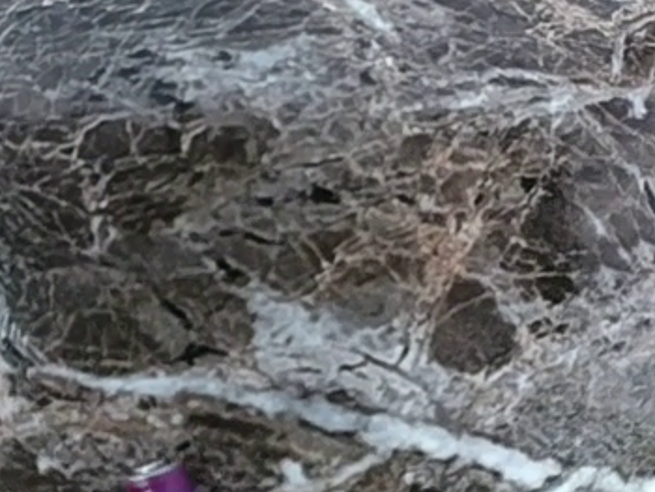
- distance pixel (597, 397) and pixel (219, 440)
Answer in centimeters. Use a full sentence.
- Pixel (219, 440) lies at a distance from pixel (597, 397) of about 7.0 cm.
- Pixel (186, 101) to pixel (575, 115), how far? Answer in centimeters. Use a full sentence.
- Measured point to point, pixel (186, 101) and pixel (575, 115) are 7.6 cm apart.
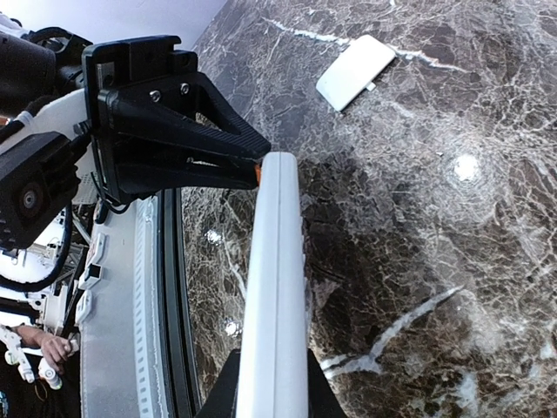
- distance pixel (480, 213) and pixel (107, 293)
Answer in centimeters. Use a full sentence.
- Pixel (107, 293) lies at a distance from pixel (480, 213) of about 50.9 cm.
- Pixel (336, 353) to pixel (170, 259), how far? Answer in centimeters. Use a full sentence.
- Measured point to point, pixel (336, 353) and pixel (170, 259) are 20.2 cm apart.
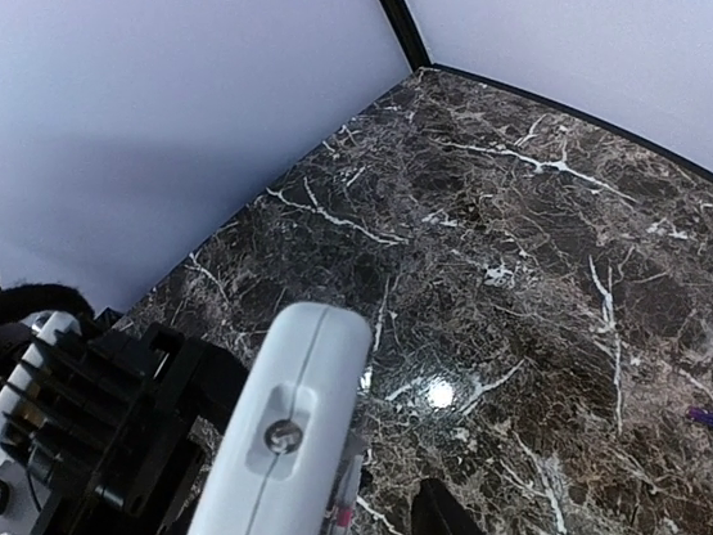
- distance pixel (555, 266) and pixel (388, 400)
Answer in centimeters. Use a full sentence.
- Pixel (388, 400) lies at a distance from pixel (555, 266) of about 20.4 cm.
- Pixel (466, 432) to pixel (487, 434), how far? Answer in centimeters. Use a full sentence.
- Measured point to point, pixel (466, 432) and pixel (487, 434) are 1.8 cm apart.
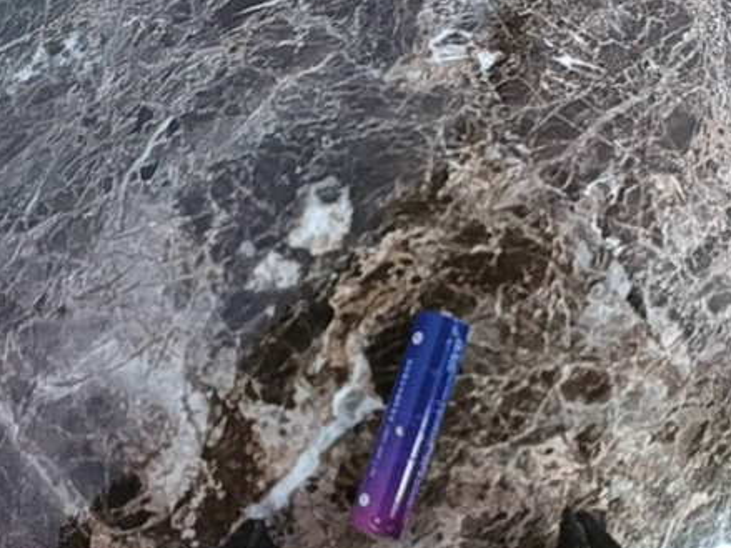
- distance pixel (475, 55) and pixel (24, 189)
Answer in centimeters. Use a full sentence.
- Pixel (24, 189) lies at a distance from pixel (475, 55) of about 11.5 cm.
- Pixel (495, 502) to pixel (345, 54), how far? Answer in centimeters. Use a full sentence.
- Measured point to point, pixel (495, 502) and pixel (345, 54) are 10.5 cm apart.
